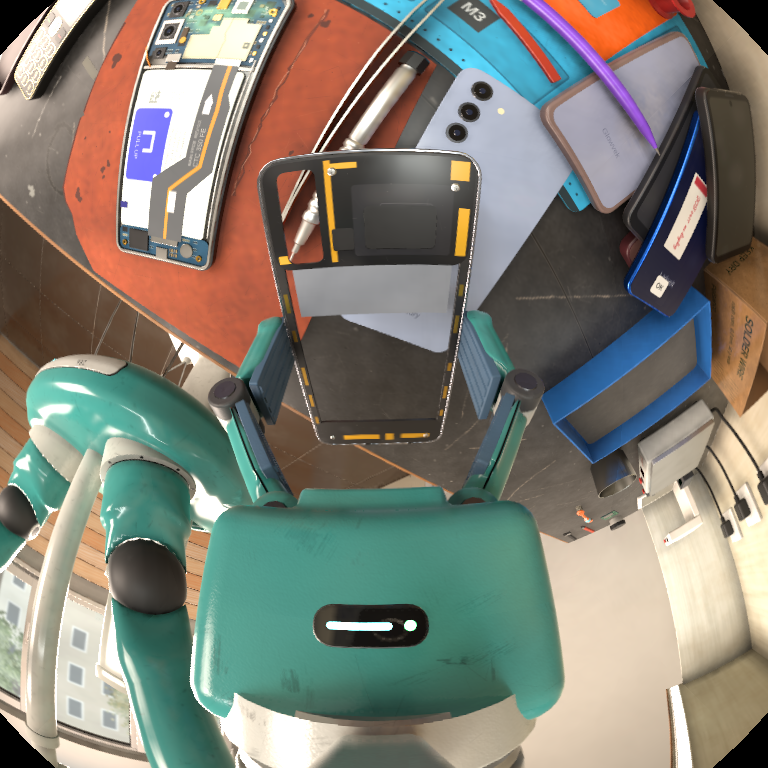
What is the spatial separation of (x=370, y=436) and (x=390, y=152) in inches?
6.00

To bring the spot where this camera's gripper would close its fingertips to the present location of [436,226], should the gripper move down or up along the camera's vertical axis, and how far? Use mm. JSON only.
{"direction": "up", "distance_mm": 38}

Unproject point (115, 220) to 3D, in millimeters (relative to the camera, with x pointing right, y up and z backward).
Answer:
(-168, 102, -117)

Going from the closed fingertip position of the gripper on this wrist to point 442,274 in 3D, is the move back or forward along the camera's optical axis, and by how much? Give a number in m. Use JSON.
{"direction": "back", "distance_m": 0.022}

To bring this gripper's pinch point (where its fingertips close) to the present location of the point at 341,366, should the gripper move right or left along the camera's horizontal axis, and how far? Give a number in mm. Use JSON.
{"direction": "left", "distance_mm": 26}

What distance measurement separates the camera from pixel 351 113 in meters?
0.100

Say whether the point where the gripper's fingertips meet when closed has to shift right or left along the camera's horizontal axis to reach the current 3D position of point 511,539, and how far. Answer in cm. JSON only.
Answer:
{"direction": "right", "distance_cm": 2.8}

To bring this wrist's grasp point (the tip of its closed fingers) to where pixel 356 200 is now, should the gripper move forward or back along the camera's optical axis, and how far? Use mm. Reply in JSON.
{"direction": "back", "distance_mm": 43}

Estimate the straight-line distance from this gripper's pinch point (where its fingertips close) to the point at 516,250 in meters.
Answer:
0.098

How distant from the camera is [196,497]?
413 mm

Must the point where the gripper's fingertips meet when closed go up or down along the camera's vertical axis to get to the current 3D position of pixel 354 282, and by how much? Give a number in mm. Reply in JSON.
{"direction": "up", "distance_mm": 21}

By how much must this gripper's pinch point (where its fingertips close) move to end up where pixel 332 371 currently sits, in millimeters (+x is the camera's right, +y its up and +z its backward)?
(-33, -10, -81)

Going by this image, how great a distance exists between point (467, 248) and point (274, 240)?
7.3cm

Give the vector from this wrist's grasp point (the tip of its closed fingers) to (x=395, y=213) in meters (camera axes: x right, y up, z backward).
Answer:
(0.008, 0.041, 0.039)

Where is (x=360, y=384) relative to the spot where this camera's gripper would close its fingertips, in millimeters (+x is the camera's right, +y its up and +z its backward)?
(-13, -19, -91)

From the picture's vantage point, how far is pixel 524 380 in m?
0.097

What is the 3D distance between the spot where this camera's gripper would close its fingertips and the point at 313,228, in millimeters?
67

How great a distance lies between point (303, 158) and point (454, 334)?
3.76 inches

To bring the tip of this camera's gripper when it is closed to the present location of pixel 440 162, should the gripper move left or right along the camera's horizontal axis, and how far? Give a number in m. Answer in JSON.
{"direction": "right", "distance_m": 0.023}

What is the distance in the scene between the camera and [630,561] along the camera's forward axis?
28.74 inches
